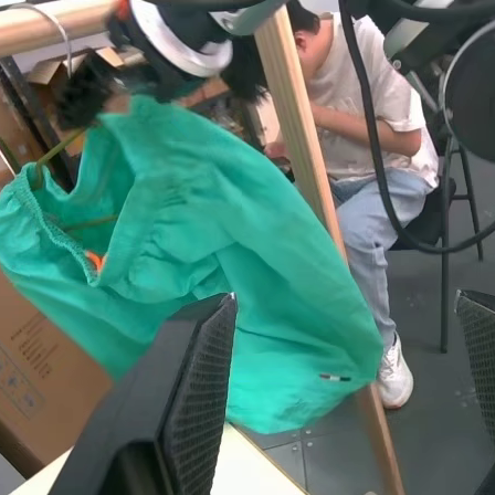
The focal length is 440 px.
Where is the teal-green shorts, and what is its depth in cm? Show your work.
Location: (190, 265)
Endpoints: (80, 165), (335, 405)
Apparent size = √((335 − 80)² + (405 − 165)²) = 350 px
Physical size ≈ 29.2 cm
Depth = focal length × physical size / apparent size = 440 × 29.2 / 350 = 36.7 cm
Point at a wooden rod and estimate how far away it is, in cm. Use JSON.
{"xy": [14, 30], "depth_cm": 31.9}
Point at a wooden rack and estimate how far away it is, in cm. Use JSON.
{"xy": [301, 154], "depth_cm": 47.1}
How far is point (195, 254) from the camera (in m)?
0.36
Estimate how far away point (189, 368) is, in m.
0.07
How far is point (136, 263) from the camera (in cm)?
35.8
